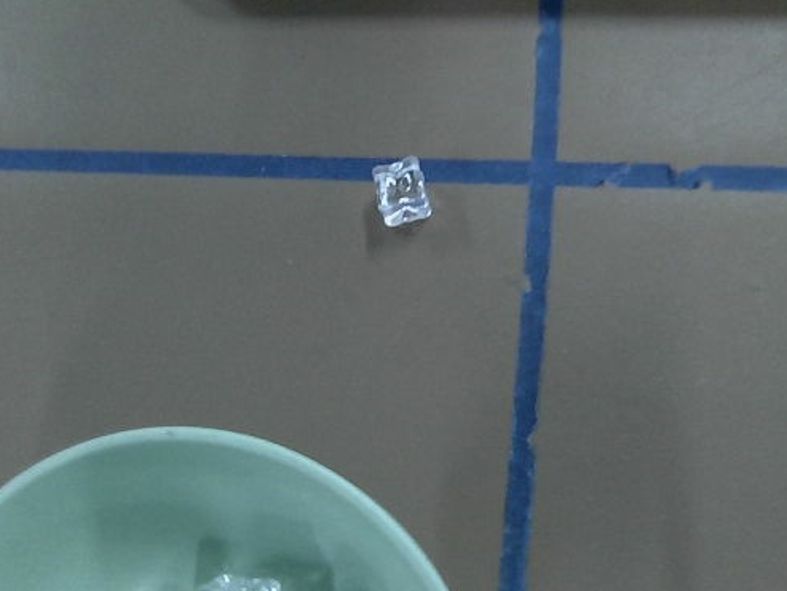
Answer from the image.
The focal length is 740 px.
> Set the gripper width for the ice near (403, 203): how wide is it? Use centimeters. Roughly is fine.
2 centimetres
